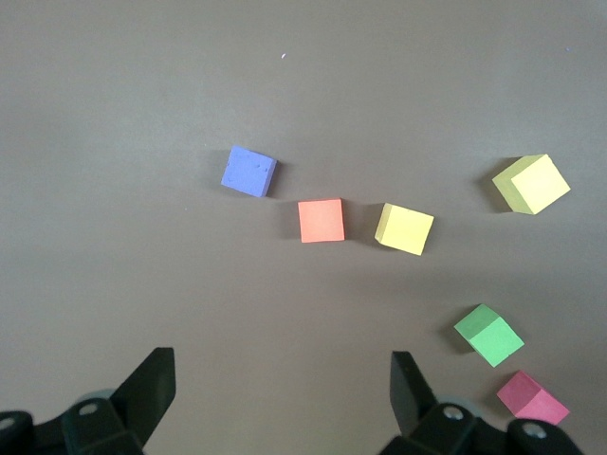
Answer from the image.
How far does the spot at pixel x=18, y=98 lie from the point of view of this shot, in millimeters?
The depth is 575 mm.
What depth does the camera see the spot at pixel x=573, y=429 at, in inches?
Close to 24.9 in.
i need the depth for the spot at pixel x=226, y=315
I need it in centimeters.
Around 61.7 cm.
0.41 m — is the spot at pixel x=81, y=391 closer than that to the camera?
no
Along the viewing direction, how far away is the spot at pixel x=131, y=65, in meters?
0.564 m or so.
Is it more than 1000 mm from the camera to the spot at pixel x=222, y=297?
no
